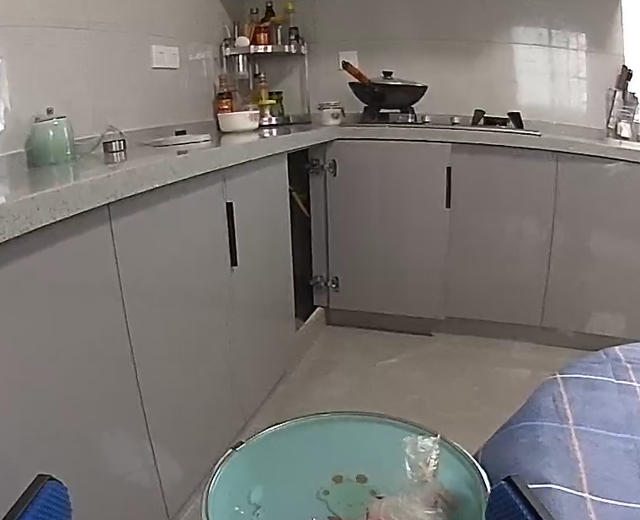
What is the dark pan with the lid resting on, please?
On the stove burner.
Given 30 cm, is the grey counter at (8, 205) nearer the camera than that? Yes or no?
No.
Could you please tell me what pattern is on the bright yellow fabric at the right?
The fabric is blue, with a checked pattern.
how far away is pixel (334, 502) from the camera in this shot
About 48.3 cm.
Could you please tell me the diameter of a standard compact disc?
About 12 cm.
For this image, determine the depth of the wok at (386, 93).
About 195.3 cm.
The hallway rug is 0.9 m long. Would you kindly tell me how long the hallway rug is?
The hallway rug is 0.9 m long.
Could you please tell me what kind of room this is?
It is a kitchen with grey cabinets.
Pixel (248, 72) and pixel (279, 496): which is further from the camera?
Pixel (248, 72).
